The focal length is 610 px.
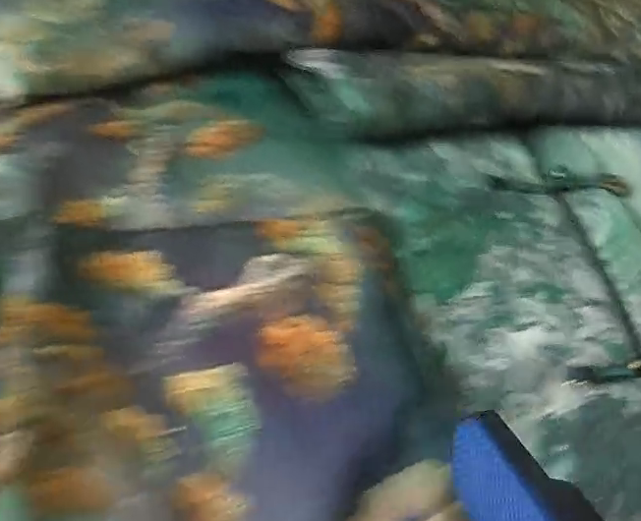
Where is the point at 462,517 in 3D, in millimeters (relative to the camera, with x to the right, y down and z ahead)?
(42, 70, 154)

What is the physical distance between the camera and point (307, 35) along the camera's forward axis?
263 millimetres

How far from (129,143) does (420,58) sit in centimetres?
14.2

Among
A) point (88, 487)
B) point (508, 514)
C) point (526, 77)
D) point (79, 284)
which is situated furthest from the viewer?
point (526, 77)

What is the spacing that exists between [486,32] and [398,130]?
98 millimetres

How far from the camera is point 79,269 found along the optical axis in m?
0.180

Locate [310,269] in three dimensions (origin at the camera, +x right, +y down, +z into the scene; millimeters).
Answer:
(-3, 3, 198)

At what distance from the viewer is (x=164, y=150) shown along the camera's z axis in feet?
0.743

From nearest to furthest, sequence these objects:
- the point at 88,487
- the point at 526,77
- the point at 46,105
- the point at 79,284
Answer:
the point at 88,487, the point at 79,284, the point at 46,105, the point at 526,77

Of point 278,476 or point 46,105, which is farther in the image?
point 46,105

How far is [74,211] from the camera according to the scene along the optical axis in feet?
0.643

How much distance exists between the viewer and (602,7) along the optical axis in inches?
15.09

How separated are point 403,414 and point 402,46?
0.600ft

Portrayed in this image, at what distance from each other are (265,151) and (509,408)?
131 mm

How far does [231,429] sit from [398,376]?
0.174 ft

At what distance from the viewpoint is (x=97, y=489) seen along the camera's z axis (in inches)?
5.48

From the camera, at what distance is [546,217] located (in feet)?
0.797

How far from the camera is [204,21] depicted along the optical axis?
9.84 inches

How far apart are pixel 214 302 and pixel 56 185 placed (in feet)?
0.247

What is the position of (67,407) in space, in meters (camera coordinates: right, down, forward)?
(-0.067, 0.041, 0.151)

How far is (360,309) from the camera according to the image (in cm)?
19.2

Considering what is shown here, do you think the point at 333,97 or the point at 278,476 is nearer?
the point at 278,476

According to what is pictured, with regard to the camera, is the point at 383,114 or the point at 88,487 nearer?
the point at 88,487
